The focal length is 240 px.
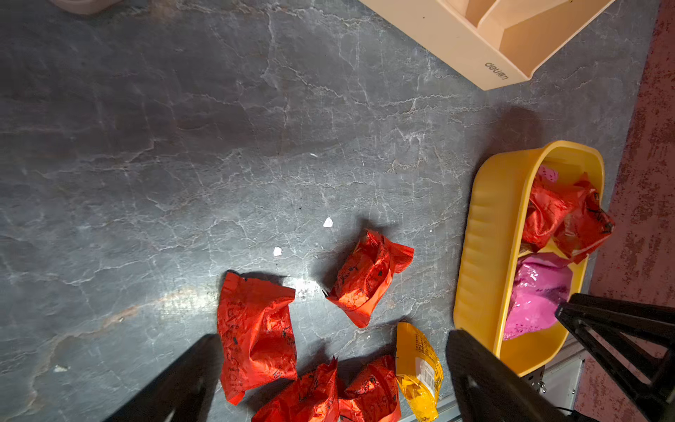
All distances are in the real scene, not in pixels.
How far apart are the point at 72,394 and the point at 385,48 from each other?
1.059ft

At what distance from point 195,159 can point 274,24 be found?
102 millimetres

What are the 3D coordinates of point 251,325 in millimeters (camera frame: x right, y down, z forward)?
(-57, 74, 162)

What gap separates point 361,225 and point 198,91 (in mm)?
158

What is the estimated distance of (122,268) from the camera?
15.0 cm

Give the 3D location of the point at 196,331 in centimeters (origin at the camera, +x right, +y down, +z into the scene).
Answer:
(-10.2, 8.5, 17.5)

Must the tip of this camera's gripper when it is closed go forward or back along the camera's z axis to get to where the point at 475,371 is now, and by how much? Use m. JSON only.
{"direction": "back", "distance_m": 0.018}

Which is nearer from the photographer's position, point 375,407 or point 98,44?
point 98,44

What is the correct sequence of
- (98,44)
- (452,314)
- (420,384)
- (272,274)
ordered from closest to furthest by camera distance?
1. (98,44)
2. (272,274)
3. (420,384)
4. (452,314)

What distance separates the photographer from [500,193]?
240mm

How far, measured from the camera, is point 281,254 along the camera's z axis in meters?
0.194

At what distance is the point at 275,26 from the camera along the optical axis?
165 mm

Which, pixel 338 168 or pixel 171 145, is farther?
pixel 338 168

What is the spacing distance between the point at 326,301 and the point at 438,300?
0.151 meters

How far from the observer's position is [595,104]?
37.2 centimetres

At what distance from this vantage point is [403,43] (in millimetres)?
210

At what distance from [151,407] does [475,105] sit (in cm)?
32.6

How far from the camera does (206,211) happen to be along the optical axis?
165 mm

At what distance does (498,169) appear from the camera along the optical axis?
249 mm

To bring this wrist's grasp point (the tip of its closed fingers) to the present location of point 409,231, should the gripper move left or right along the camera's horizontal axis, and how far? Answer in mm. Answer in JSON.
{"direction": "right", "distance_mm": 79}

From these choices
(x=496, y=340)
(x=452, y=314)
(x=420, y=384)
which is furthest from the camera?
(x=452, y=314)

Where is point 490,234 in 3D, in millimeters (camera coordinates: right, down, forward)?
(164, 25, 248)

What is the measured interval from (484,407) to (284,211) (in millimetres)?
155

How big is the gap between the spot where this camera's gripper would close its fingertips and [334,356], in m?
0.163

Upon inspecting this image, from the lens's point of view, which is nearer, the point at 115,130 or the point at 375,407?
the point at 115,130

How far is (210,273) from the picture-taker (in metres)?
0.173

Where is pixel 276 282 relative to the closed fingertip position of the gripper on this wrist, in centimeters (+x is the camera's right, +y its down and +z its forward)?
(-4.9, 0.6, 10.0)
